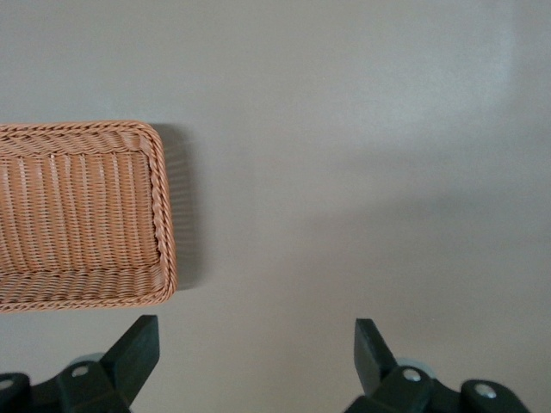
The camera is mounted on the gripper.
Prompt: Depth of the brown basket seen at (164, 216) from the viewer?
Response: 435 mm

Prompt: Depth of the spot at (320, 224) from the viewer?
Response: 513 mm

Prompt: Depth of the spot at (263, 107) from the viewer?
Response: 480 mm

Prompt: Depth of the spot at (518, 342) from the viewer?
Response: 566 mm

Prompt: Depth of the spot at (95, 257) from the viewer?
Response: 496 mm

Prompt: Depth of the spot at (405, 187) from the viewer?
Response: 511 mm

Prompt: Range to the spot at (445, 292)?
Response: 543 mm

